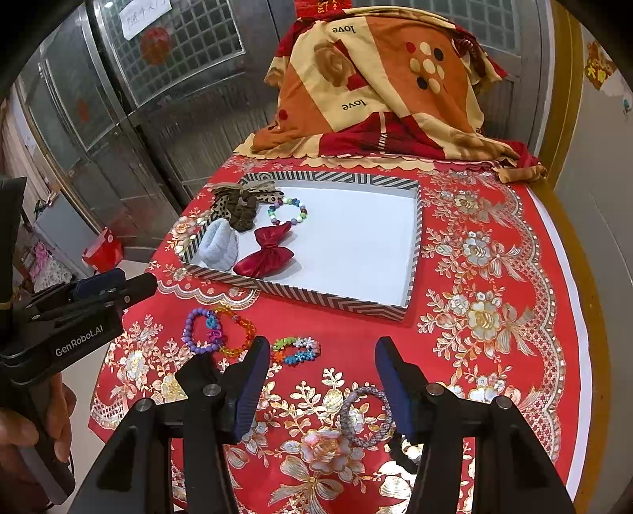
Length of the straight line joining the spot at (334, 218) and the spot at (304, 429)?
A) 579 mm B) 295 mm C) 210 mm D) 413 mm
B
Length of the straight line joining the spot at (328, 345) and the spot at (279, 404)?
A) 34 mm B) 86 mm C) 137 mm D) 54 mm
B
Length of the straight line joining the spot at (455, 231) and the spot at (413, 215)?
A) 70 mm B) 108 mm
A
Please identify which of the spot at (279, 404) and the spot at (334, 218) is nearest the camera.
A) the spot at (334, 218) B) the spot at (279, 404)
B
